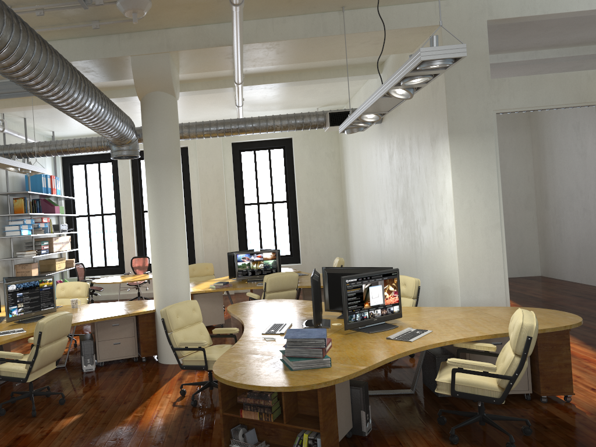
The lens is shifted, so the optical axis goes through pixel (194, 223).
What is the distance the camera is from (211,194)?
43.8 ft

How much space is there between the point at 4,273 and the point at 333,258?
7960 mm

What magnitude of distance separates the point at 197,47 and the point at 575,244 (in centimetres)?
1003

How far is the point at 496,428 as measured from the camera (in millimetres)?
4041

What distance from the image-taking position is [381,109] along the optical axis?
512cm

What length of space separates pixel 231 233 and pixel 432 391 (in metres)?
8.52

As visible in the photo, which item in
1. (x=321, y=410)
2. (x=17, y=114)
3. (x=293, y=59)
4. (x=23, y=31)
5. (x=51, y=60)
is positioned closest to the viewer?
(x=321, y=410)

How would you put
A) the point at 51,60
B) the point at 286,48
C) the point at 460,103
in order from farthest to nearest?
the point at 286,48, the point at 460,103, the point at 51,60

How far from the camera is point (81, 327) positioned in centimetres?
1016

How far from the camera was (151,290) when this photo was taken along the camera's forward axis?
1375 centimetres

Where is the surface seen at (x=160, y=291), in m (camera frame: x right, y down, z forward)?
(-0.47, 0.93, 7.05)

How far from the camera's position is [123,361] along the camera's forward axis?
733cm

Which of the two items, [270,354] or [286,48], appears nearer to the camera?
[270,354]

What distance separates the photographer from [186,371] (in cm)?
662

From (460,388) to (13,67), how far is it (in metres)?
4.53

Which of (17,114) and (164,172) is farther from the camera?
(17,114)

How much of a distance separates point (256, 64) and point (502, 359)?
5081 mm

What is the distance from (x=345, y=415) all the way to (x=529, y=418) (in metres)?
1.69

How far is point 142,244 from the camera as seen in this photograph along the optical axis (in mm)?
13957

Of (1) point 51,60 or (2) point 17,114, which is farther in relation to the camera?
(2) point 17,114

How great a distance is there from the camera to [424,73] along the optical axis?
3.82 metres

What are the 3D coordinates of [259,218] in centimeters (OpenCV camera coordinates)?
(174, -13, 1379)

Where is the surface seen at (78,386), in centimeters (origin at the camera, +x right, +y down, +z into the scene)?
(-143, 199, 631)
